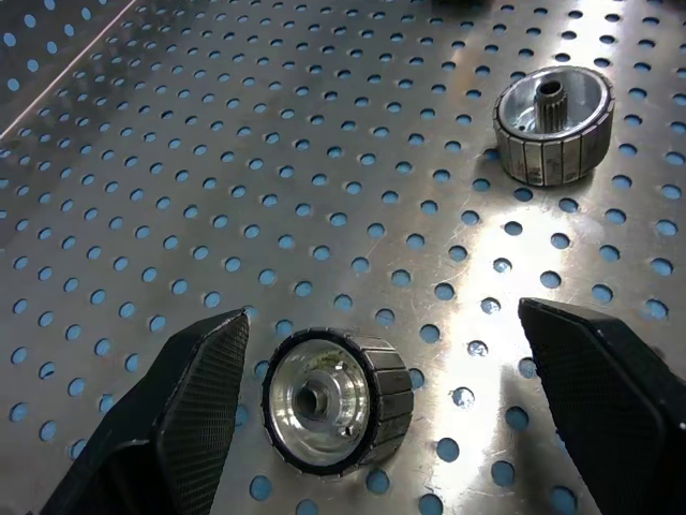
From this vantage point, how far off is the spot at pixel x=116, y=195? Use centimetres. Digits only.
18.7
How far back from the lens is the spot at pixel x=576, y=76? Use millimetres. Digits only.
141
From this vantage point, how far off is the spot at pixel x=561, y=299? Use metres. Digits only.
0.130
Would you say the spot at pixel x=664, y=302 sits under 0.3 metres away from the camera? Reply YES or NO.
YES
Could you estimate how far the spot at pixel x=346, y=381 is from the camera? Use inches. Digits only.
4.0
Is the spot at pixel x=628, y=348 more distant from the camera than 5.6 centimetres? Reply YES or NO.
YES
